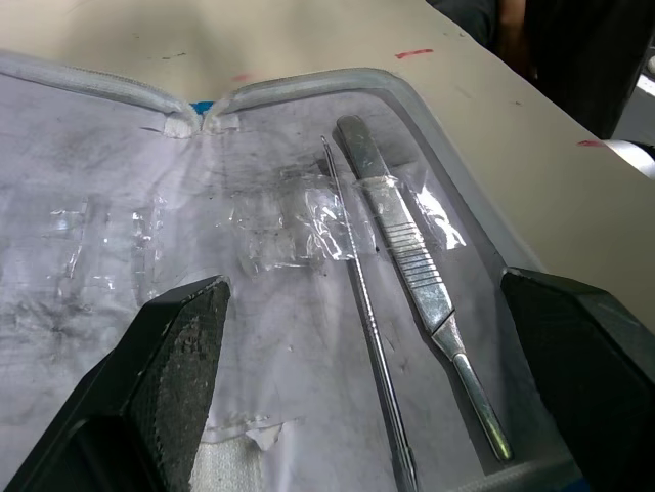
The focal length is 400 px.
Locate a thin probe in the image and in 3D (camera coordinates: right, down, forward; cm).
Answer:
(368, 327), at (0.9, 1.9, 9.4)

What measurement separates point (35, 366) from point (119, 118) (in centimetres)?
9.7

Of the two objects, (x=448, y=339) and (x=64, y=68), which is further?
(x=64, y=68)

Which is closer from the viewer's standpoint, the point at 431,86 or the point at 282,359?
the point at 282,359

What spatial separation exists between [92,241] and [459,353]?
0.312ft

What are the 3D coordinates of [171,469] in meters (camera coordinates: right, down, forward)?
(-0.026, 0.037, 0.065)

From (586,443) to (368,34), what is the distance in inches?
8.19

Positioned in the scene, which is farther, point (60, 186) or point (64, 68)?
point (64, 68)

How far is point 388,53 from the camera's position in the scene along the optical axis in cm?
19.8

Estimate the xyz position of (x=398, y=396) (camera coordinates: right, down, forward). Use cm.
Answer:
(1.5, 3.1, 8.4)

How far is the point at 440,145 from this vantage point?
13.9 centimetres

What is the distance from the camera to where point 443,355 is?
3.56 inches

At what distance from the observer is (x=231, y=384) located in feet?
0.280

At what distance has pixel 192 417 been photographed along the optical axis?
0.244 feet

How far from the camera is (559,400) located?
0.076 m

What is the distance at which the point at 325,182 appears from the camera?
0.410 feet

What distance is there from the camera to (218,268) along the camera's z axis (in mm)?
106

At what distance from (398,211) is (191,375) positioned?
7.2 cm
